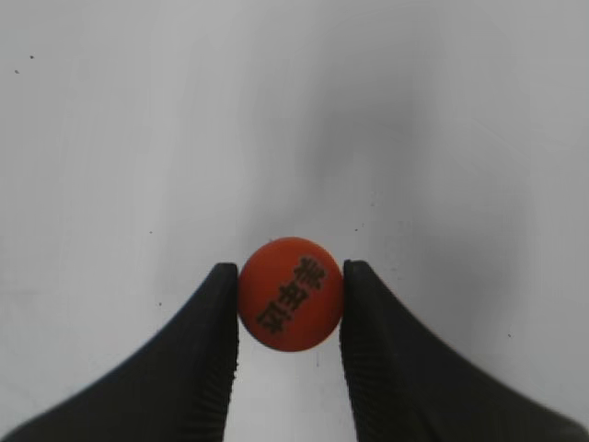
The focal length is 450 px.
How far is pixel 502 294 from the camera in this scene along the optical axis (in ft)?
0.591

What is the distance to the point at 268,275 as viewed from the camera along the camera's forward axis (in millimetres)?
117

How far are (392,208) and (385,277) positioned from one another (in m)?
0.028

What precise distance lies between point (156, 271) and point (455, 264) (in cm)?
12.0

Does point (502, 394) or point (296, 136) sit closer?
point (502, 394)

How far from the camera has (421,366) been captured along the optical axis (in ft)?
0.240

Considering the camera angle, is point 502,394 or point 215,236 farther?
point 215,236

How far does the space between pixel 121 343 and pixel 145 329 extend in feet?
0.037

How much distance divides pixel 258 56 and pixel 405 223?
0.303ft

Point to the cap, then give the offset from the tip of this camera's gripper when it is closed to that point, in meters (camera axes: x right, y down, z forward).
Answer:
[290, 294], offset (0.000, -0.003, -0.006)

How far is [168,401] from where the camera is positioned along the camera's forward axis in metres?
0.064

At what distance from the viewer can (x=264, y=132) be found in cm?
18.8

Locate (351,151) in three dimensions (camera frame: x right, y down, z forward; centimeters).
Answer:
(2.2, -2.2, 18.6)

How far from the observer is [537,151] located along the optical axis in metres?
0.184

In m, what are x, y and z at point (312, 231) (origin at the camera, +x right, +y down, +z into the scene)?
(0.006, 0.011, 0.184)

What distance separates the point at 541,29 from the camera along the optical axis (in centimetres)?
18.9

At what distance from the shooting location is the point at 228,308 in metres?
0.100
